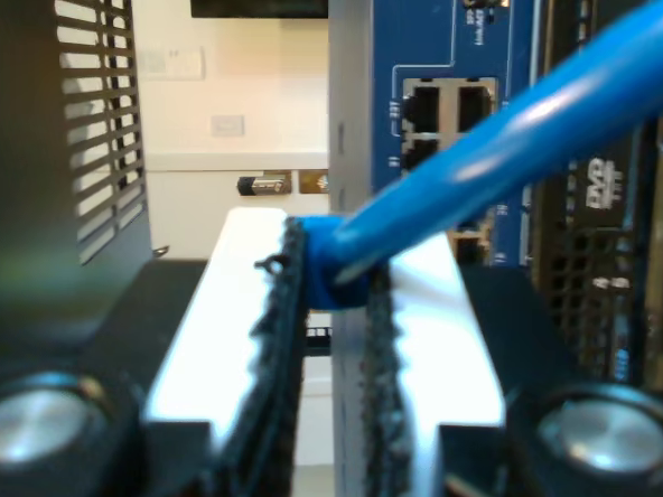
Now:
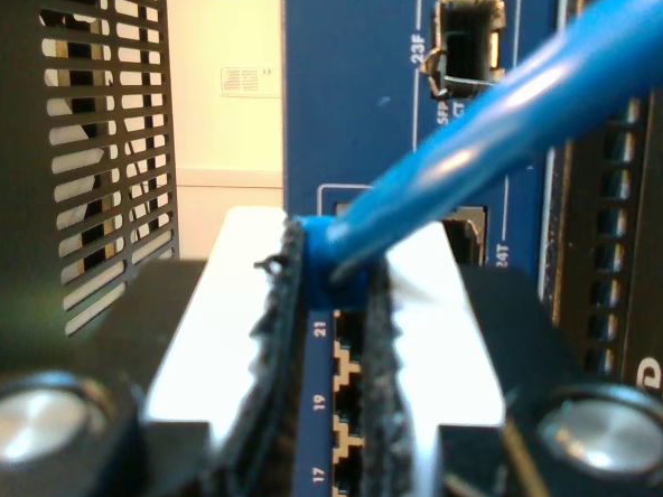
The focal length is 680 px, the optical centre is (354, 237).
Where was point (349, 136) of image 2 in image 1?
[413, 32]
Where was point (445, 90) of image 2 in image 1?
[472, 1]
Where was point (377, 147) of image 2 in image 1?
[430, 39]
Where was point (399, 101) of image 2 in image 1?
[444, 9]
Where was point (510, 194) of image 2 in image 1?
[509, 69]
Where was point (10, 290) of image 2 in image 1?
[41, 219]
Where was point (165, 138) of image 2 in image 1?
[128, 101]
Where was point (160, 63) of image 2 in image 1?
[121, 31]
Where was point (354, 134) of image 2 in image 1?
[416, 32]
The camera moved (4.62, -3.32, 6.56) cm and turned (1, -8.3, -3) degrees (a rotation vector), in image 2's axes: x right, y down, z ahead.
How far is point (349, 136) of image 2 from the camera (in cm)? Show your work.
Same point in image 1: (413, 32)
Lens distortion: small
Without the rotation = (413, 32) rotated by (-1, 8.3, 3) degrees = (524, 46)
Shift in x = 524 - 349 = 175 px
Pixels from centre = 524 - 354 = 170 px
Depth = (focal length * move right - pixels from centre * move ahead) / shift = (680 * 4.62 - 170 * 6.56) / 175 = (3141.6 - 1115.2) / 175 = 2026.4 / 175 = 11.6 cm
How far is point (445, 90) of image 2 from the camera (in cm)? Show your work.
Same point in image 1: (472, 1)
Lens distortion: small
Without the rotation = (472, 1) rotated by (-1, 8.3, 3) degrees = (588, 15)
Shift in x = 588 - 445 = 143 px
Pixels from centre = 588 - 354 = 234 px
Depth = (focal length * move right - pixels from centre * move ahead) / shift = (680 * 4.62 - 234 * 6.56) / 143 = (3141.6 - 1535.04) / 143 = 1606.56 / 143 = 11.2 cm
